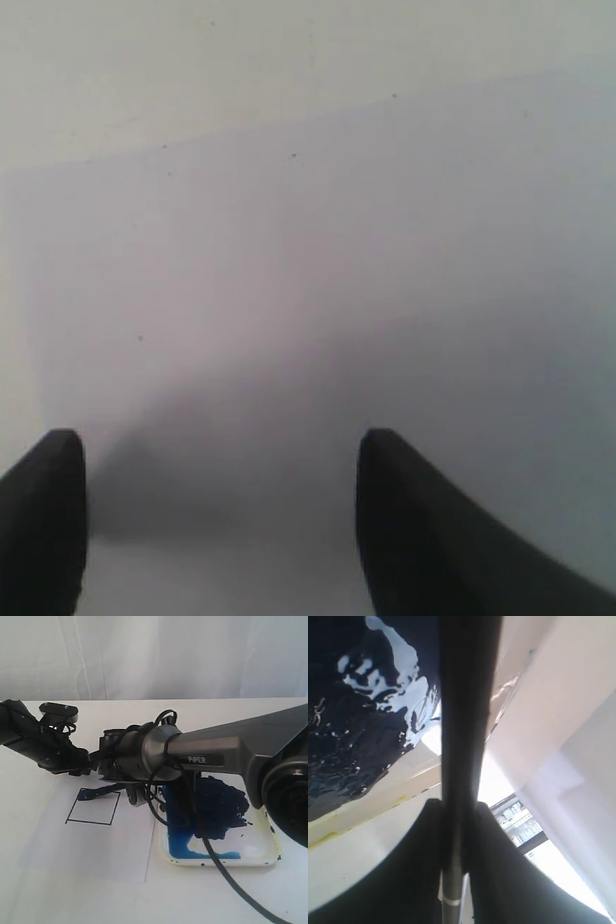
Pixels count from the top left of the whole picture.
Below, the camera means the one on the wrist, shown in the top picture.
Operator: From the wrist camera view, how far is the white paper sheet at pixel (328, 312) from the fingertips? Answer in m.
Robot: 0.040
